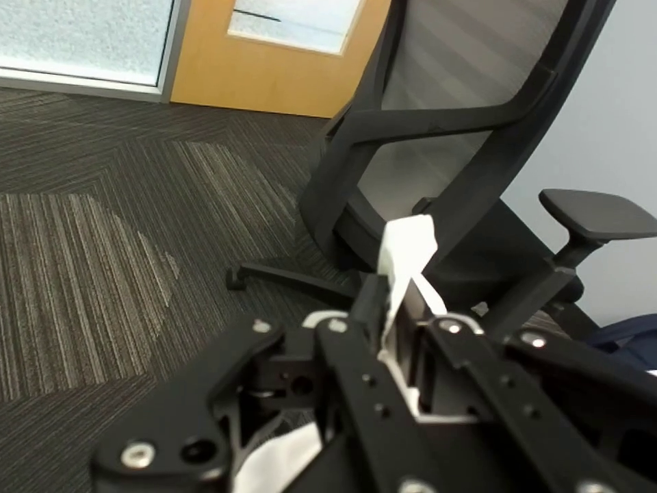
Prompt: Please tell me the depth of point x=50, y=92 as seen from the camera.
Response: Approximately 169.2 cm

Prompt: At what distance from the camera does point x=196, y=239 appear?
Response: Approximately 141.8 cm

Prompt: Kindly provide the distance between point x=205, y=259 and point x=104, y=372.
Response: Approximately 44.9 cm

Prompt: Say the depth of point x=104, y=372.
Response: Approximately 99.5 cm

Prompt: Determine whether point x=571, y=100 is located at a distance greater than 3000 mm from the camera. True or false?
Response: False

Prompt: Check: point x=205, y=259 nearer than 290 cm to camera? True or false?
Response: True

